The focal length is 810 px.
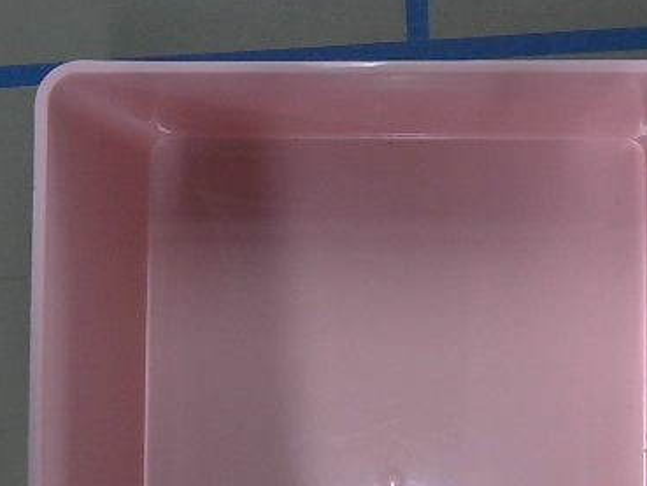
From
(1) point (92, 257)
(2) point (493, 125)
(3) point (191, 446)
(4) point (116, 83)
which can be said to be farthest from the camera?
(3) point (191, 446)

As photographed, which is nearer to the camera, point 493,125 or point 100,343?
point 100,343

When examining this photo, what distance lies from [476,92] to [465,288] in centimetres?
10.5

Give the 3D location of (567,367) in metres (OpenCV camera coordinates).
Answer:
(0.108, 0.055, 0.360)

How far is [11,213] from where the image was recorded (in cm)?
37.8

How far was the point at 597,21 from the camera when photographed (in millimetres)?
363

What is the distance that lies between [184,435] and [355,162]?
0.479 feet

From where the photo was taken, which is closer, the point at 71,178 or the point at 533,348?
the point at 71,178

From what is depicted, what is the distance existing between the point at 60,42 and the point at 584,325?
27.2 centimetres

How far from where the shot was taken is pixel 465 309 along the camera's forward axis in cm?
36.2

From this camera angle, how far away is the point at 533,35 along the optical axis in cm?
36.4

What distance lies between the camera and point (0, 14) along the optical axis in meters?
0.379

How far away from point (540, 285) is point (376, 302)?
0.242 feet

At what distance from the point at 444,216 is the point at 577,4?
113 millimetres

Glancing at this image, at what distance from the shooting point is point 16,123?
379mm

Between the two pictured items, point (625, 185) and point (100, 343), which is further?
point (625, 185)

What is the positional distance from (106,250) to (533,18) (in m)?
0.213

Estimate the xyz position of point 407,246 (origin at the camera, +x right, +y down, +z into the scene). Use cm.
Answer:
(3.8, 0.2, 36.4)

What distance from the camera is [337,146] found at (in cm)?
36.6

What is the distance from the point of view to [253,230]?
0.369m

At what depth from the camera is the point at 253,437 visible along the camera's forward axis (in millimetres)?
368

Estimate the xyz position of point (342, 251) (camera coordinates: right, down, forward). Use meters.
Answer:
(0.009, 0.004, 0.366)

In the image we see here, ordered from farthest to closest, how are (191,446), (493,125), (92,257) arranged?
(191,446) → (493,125) → (92,257)
